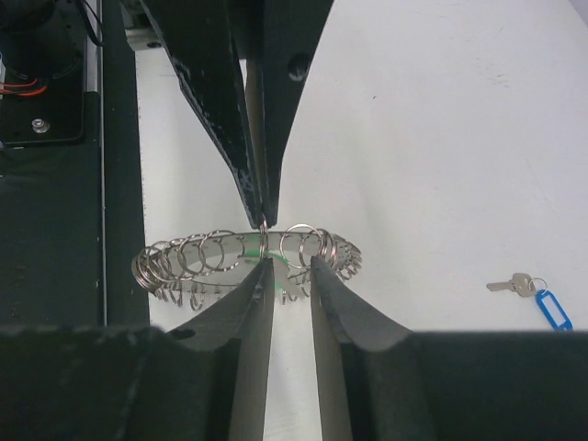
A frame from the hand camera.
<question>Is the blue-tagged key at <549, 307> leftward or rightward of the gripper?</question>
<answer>Right</answer>
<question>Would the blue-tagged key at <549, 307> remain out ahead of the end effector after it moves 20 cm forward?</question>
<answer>No</answer>
